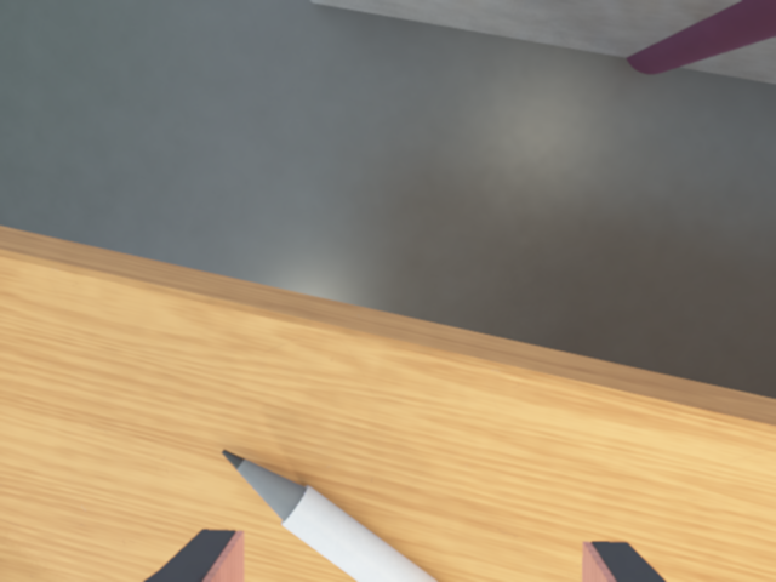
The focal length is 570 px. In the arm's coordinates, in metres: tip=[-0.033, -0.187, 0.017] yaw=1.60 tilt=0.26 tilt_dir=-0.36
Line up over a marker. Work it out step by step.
Marker: pixel (327, 528)
Where the gripper would land: (433, 415)
Offset right in the image: about -0.035 m
Offset up in the image: about -0.039 m
Image right, in the arm's axes = (cos(yaw), sin(yaw)) = (cos(1.60), sin(1.60)) = (-0.029, 1.000)
Image up, in the arm's axes = (-sin(yaw), cos(yaw)) = (-1.000, -0.029)
Move = offset right * image right + offset up * image up = -0.035 * (-0.029, 1.000) + (-0.039) * (-1.000, -0.029) = (0.040, -0.034) m
Goal = tip + move = (-0.033, -0.187) + (0.040, -0.034) = (0.007, -0.221) m
Distance to move = sqrt(0.040^2 + (-0.034)^2) = 0.052 m
Lined up before the move (within 0.02 m)? 0.052 >= 0.02, so no
